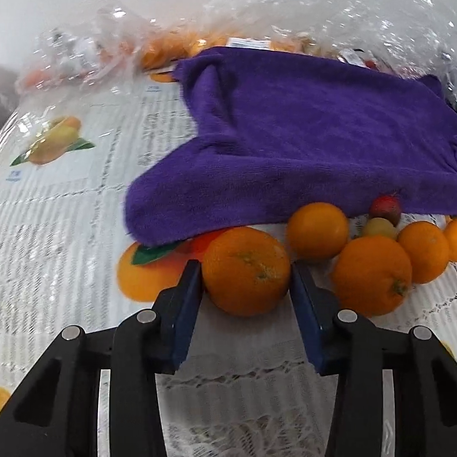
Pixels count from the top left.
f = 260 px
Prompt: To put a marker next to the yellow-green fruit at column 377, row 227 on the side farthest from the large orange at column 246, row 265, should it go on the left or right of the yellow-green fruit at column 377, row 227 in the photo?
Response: right

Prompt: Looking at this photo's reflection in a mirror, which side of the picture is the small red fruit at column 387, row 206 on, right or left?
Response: left

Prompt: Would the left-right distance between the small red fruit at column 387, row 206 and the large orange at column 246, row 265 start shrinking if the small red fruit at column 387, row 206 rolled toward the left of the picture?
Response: yes

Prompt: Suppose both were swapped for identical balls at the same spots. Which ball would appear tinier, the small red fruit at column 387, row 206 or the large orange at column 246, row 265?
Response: the small red fruit

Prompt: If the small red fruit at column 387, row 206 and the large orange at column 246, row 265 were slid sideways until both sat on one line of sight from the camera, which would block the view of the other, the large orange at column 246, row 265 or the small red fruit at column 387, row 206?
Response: the large orange

